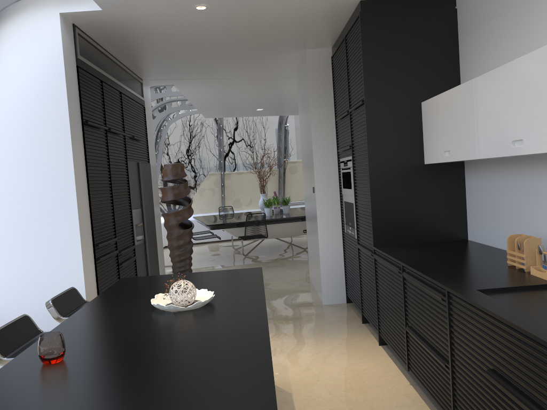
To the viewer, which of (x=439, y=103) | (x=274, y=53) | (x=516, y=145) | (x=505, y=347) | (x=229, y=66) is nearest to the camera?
(x=505, y=347)

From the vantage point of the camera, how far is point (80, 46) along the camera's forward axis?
4594mm

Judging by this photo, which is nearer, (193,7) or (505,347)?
(505,347)

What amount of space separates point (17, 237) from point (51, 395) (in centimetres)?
270

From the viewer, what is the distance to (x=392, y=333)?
3.63 meters

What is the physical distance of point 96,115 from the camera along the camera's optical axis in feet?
14.4

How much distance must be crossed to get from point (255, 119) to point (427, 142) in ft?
26.8

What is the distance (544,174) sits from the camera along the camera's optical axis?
2914mm

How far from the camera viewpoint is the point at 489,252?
3.36 metres

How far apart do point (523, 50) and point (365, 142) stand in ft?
4.47

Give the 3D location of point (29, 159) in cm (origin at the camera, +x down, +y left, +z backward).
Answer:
(-36, 194, -377)

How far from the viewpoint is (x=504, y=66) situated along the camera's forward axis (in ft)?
8.69

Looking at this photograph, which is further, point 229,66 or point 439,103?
point 229,66

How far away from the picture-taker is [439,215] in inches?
158

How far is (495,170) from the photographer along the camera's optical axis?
3.49 metres

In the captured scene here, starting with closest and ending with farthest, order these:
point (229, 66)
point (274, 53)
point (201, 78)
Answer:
point (274, 53), point (229, 66), point (201, 78)

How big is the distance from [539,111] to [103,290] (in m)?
3.61

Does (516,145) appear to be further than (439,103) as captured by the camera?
No

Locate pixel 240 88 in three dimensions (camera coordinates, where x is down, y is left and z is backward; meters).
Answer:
(-1.79, 0.51, -7.28)

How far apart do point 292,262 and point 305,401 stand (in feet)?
16.9

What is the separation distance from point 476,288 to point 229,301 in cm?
128

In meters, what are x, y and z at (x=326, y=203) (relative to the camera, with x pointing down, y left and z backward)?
(-0.02, -0.60, -5.39)

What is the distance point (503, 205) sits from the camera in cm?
342
